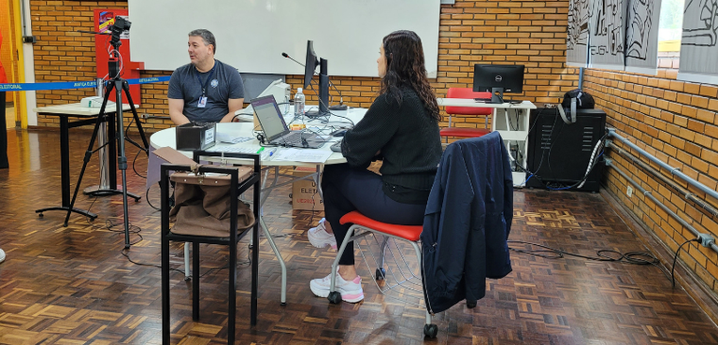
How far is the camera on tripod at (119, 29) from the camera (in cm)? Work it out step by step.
Opposite edges: (125, 18), (111, 44)
Actual size ~ 16.5 cm
Size in the image = sqrt((125 - 111)**2 + (44 - 18)**2) = 30 px
Focal length ~ 590 px
Distance = focal length * actual size / size in the image = 590 * 16.5 / 30 = 324.5 cm
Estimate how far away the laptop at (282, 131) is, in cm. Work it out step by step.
Opposite edges: (253, 98), (315, 148)
Actual size ~ 39.5 cm
Size in the image = sqrt((315 - 253)**2 + (148 - 98)**2) = 80 px
Distance = focal length * actual size / size in the image = 590 * 39.5 / 80 = 291.3 cm
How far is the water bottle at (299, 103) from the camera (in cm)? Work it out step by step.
Opposite edges: (299, 87), (299, 116)
Actual size ~ 18.6 cm
Size in the image = 116 - 87 = 29 px
Distance = focal length * actual size / size in the image = 590 * 18.6 / 29 = 378.4 cm
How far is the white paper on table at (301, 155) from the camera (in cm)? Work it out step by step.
Opposite edges: (274, 153), (329, 156)
Actual size ~ 23.9 cm
Size in the image = sqrt((329 - 274)**2 + (156 - 153)**2) = 55 px
Distance = focal length * actual size / size in the image = 590 * 23.9 / 55 = 256.4 cm
